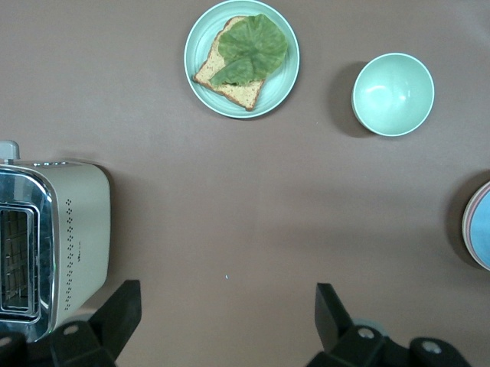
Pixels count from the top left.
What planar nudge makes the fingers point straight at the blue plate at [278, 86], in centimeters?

6.5 centimeters right and 21.0 centimeters up.

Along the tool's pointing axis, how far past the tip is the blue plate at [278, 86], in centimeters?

It's 38.6 centimeters.

